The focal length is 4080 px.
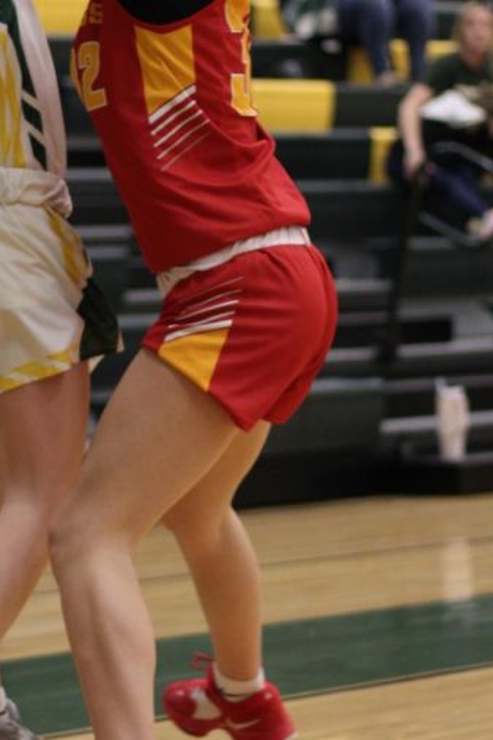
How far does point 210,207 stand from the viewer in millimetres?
5317

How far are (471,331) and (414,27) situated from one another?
84.9 inches

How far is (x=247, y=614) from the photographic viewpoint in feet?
19.9

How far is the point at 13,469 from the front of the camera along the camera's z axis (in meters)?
5.57

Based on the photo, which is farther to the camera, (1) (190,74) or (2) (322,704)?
(2) (322,704)

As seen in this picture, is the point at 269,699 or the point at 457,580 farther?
the point at 457,580

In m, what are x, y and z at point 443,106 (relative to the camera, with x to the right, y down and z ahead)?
(0.71, -0.94, 14.64)

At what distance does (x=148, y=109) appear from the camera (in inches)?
208

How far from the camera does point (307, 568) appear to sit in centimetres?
1027

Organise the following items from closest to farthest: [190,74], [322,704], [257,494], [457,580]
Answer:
[190,74] → [322,704] → [457,580] → [257,494]

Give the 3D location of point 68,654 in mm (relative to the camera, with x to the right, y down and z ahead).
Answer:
(-364, 579, 8309)

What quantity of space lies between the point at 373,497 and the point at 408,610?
3.87m

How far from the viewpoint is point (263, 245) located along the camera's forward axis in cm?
539

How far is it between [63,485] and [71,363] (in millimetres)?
180

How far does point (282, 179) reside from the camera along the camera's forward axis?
555 centimetres

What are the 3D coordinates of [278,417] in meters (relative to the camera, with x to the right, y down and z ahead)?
(0.04, 0.06, 5.47)

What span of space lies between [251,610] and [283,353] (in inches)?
31.8

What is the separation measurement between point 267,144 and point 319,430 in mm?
6936

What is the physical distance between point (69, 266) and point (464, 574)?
4.46m

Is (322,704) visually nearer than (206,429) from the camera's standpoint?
No

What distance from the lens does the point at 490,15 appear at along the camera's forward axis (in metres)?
15.1

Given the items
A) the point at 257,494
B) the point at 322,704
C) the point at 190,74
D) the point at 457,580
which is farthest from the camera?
the point at 257,494

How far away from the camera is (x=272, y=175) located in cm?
549
